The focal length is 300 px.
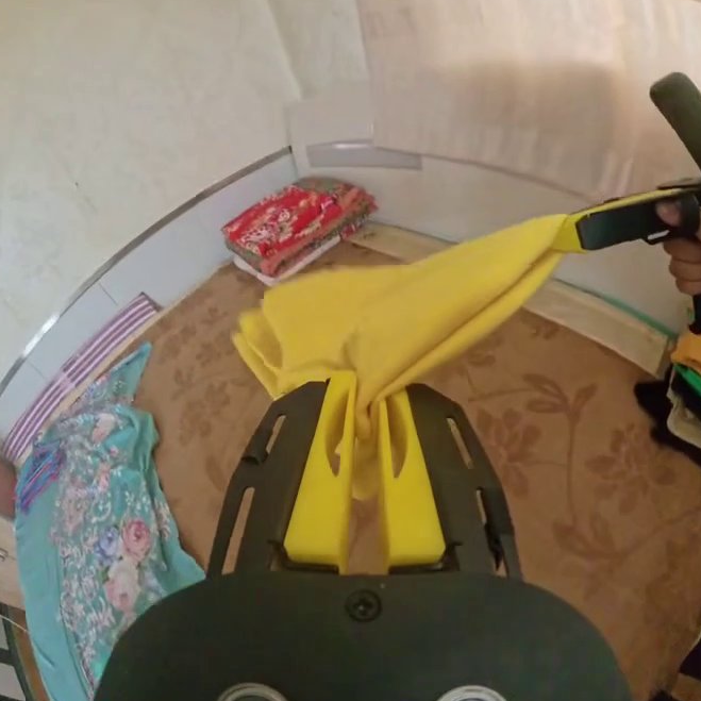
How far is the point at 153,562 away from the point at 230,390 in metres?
0.476

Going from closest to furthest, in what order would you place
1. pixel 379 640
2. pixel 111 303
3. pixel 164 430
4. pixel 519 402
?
1. pixel 379 640
2. pixel 519 402
3. pixel 164 430
4. pixel 111 303

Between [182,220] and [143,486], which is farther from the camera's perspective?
[182,220]

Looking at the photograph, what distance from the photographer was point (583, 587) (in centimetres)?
26.2

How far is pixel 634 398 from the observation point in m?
0.399

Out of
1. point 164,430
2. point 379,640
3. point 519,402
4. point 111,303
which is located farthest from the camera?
point 111,303

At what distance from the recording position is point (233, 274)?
1.242m

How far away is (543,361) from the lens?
52.2 cm

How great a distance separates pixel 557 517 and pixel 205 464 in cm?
73.2

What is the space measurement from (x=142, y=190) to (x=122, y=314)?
543mm

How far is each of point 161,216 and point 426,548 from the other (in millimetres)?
1506

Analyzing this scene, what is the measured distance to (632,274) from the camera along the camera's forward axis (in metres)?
0.457

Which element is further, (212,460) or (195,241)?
(195,241)

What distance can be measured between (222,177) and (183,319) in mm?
696

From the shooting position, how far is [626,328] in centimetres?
48.5

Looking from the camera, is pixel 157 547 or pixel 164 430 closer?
pixel 157 547

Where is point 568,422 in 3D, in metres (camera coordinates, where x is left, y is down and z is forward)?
(-0.384, 0.121, 0.431)

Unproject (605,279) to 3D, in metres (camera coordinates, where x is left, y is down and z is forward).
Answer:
(-0.573, -0.176, 0.519)

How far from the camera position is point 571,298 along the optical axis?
58.3 centimetres

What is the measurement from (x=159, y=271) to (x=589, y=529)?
5.417 ft

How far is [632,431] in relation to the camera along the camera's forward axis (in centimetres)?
36.9

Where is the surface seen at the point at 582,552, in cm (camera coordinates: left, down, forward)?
(-34.7, 29.7, 29.6)

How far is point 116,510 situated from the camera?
56.6cm
